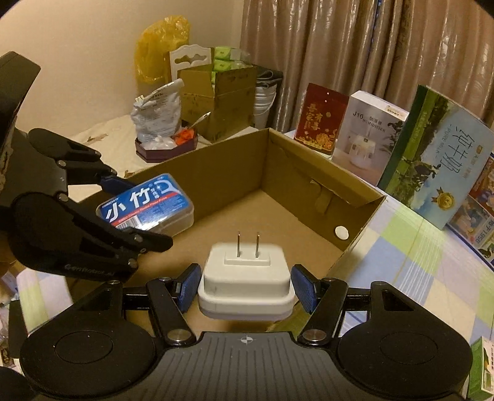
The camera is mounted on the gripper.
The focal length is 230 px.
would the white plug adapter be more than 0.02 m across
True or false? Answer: True.
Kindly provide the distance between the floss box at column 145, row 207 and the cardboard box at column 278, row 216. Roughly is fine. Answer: Approx. 0.25 m.
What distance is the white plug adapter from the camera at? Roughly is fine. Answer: Approx. 0.12 m.
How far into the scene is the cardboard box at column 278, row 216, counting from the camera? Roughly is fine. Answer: Approx. 0.39 m.
